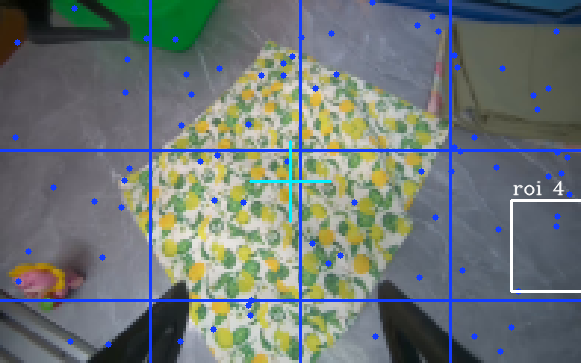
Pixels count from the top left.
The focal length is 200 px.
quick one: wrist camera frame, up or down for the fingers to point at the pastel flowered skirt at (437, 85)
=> up
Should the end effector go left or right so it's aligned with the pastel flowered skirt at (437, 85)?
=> right
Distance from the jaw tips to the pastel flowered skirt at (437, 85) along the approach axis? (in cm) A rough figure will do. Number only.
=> 32
